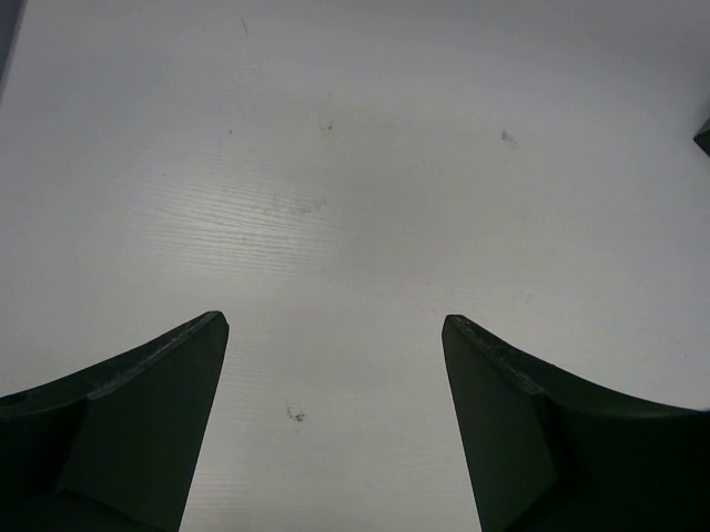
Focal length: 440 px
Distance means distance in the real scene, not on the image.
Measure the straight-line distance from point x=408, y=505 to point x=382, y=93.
394mm
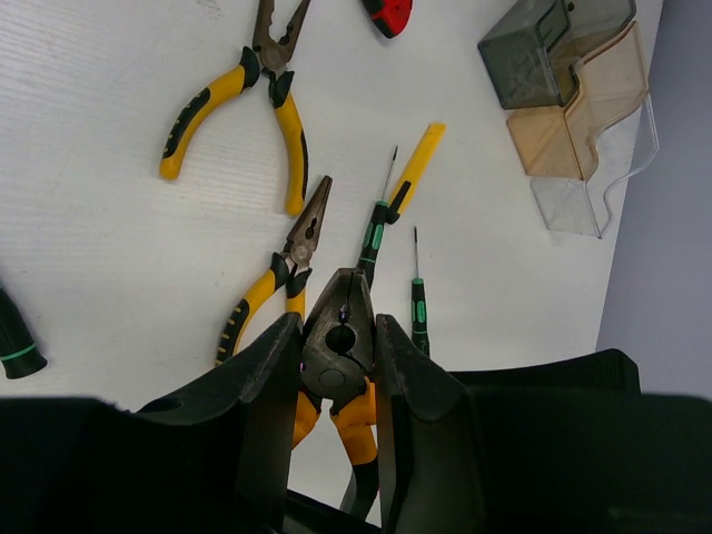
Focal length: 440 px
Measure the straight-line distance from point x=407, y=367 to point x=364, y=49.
301mm
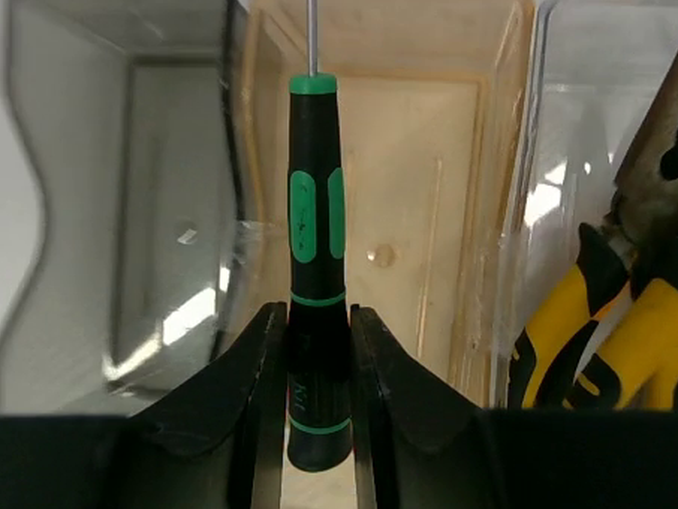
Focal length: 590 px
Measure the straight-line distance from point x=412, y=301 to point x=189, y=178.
104mm
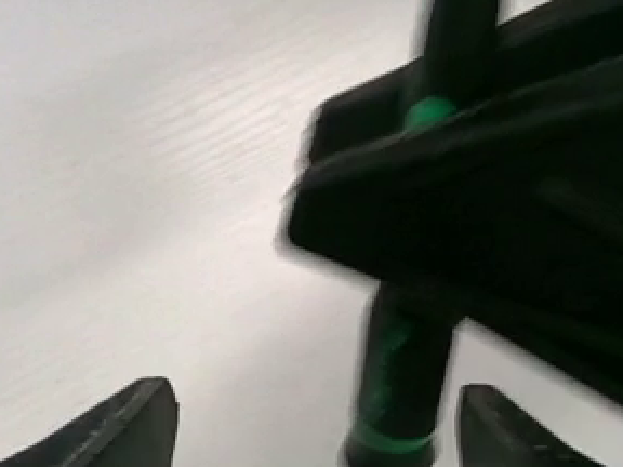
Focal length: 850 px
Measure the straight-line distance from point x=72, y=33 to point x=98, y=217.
59mm
